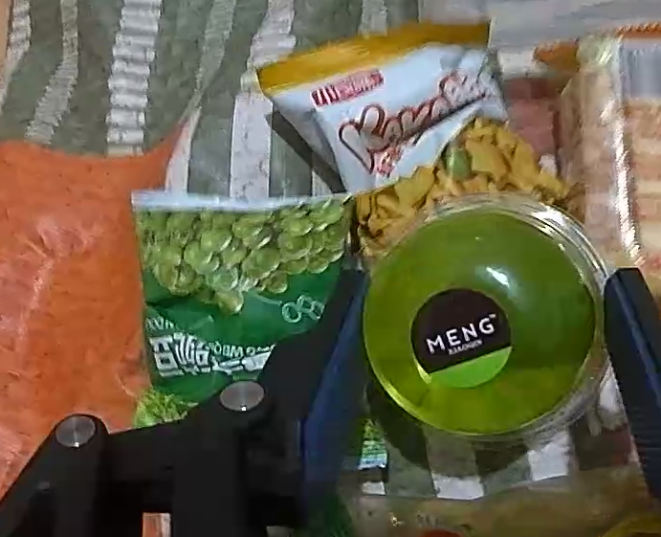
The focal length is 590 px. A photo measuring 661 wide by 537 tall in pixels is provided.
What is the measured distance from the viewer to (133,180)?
0.185m

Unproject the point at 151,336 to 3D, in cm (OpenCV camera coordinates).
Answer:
(-4.3, 1.7, 13.5)

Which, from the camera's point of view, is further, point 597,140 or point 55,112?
point 55,112

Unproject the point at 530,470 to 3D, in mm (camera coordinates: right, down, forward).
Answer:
(45, 51, 132)

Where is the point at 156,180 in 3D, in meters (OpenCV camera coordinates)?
(-0.055, -0.024, 0.177)

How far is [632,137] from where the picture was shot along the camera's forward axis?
0.433 feet

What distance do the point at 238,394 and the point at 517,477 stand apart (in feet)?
0.258

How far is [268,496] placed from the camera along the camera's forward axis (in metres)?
0.074

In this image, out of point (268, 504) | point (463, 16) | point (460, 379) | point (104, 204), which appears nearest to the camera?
point (268, 504)

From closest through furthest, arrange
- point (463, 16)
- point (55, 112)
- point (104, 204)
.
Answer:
point (463, 16) → point (104, 204) → point (55, 112)

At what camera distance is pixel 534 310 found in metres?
0.107

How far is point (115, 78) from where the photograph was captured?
202mm

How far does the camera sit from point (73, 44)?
0.691ft

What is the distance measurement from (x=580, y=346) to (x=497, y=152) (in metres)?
0.066

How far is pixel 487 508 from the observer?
105 mm

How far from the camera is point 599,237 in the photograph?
0.418ft

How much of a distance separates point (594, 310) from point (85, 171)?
0.162 m

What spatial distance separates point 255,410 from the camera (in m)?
0.084

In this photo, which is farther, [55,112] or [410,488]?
[55,112]

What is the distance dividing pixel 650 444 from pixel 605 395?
64 millimetres

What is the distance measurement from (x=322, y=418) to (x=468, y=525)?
41mm

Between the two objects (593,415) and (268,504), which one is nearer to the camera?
(268,504)

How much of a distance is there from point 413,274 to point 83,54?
0.554ft
